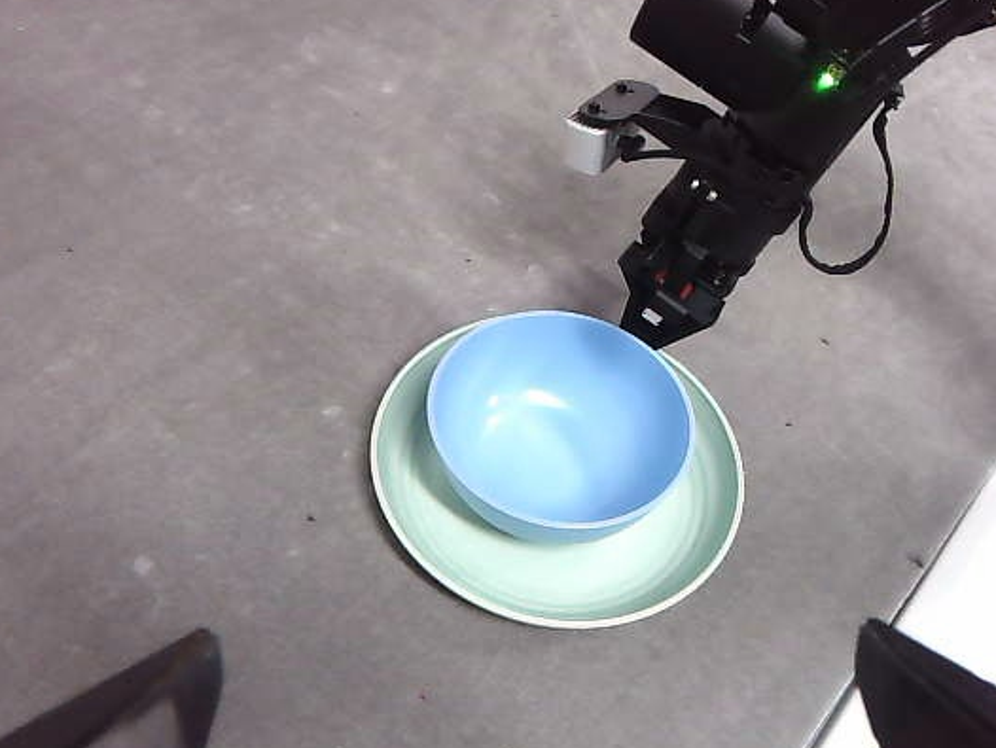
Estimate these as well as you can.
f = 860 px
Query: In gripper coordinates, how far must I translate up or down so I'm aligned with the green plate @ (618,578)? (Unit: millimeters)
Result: down: 148 mm
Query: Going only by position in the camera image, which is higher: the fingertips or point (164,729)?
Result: the fingertips
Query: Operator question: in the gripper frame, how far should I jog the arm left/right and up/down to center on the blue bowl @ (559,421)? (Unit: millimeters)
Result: right: 8 mm; down: 87 mm
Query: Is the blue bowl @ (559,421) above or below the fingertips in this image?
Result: above
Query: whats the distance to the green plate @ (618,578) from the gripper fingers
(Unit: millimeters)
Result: about 320 mm
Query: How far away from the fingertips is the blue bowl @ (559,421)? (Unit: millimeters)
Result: about 363 mm
